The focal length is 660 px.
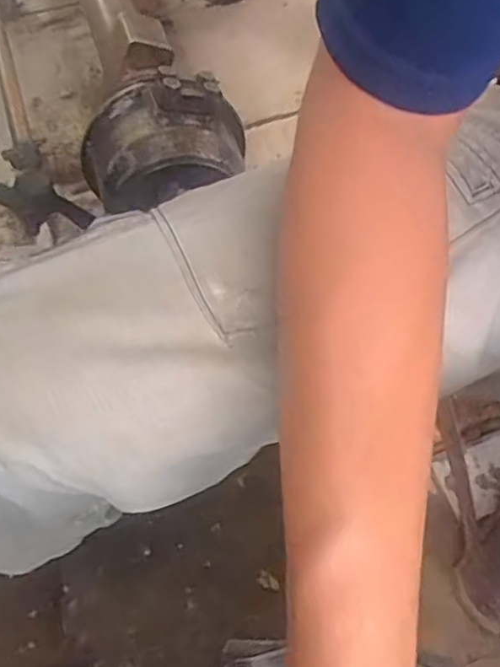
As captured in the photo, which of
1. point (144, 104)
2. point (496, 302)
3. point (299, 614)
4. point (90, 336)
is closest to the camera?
point (299, 614)

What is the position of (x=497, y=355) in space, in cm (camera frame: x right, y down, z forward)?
(15.1, 1.3, 39.1)

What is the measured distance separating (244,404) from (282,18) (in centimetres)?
101.9

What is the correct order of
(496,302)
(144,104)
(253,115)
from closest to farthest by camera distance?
(496,302)
(144,104)
(253,115)

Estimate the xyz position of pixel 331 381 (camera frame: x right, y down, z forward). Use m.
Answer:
(0.029, 0.016, 0.232)

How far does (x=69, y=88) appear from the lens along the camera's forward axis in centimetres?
108.6

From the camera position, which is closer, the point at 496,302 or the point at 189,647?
the point at 496,302

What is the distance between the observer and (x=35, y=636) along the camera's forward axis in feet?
2.223

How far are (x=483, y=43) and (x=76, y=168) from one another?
846mm

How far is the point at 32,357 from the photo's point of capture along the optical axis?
0.276 metres

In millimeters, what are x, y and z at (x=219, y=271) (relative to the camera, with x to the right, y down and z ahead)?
(-12, -27, 287)

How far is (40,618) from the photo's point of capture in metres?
0.683

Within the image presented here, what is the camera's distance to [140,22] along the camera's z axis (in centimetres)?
82.4

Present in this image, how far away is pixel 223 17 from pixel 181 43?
3.46 inches

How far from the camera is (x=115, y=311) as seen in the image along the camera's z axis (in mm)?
278

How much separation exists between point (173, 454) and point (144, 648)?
447mm

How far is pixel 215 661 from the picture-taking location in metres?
0.657

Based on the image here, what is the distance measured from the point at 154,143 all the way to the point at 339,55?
0.498 metres

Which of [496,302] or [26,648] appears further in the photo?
[26,648]

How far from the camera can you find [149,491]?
12.69 inches

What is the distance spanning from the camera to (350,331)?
23.2 cm

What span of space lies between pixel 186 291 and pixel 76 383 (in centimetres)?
5.8

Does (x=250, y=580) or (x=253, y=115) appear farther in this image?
(x=253, y=115)
